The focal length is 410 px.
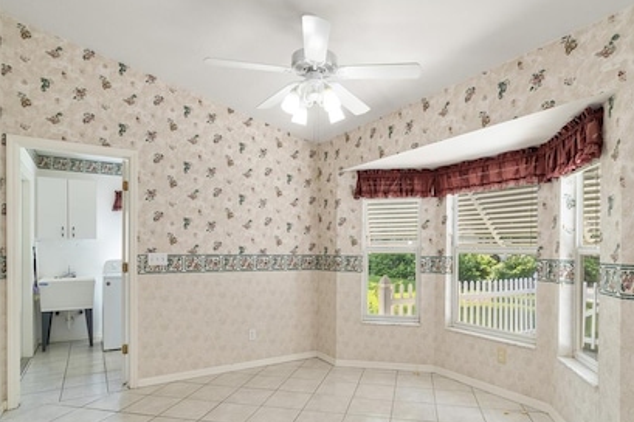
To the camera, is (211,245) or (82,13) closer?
(82,13)

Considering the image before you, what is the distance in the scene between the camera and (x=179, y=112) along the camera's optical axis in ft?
13.2

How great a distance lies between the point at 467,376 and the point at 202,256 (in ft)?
9.09

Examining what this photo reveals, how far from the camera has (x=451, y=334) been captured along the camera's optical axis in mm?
3771

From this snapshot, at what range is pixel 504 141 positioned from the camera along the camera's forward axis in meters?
3.17

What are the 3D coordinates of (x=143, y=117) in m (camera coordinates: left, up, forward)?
(1.54, 0.81, 3.85)

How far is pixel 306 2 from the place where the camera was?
248cm

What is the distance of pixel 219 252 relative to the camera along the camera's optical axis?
410 cm

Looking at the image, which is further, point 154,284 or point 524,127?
point 154,284

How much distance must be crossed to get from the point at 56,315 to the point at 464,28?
5.68 meters

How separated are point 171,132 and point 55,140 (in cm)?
91

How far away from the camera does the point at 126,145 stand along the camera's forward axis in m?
3.76

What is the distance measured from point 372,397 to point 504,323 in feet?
4.42

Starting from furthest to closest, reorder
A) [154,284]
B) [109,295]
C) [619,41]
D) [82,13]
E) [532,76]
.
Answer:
1. [109,295]
2. [154,284]
3. [82,13]
4. [532,76]
5. [619,41]

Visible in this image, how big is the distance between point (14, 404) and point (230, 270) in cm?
197

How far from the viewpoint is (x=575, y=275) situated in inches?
111

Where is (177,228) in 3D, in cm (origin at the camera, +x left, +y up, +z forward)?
(130, -19, 392)

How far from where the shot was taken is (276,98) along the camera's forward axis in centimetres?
262

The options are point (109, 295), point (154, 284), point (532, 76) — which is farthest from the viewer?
point (109, 295)

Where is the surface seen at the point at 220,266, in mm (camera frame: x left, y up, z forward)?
(954, -573, 4098)

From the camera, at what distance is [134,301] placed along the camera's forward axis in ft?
12.0

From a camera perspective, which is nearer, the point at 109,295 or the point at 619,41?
the point at 619,41

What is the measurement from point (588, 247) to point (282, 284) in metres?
2.91
